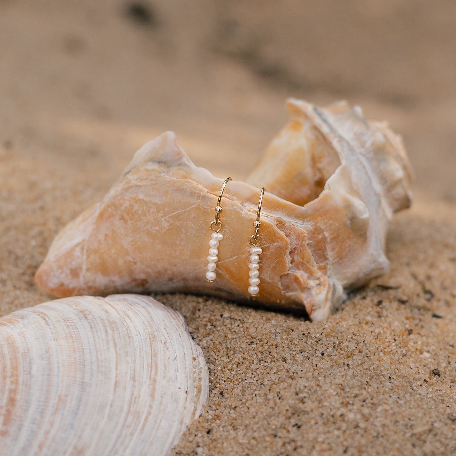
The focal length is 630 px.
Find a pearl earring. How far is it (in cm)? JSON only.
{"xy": [255, 252], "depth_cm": 17.3}
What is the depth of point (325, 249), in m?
0.181
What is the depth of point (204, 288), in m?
0.188
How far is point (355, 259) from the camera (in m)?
0.188
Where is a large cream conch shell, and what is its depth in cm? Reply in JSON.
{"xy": [296, 223], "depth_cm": 17.8}
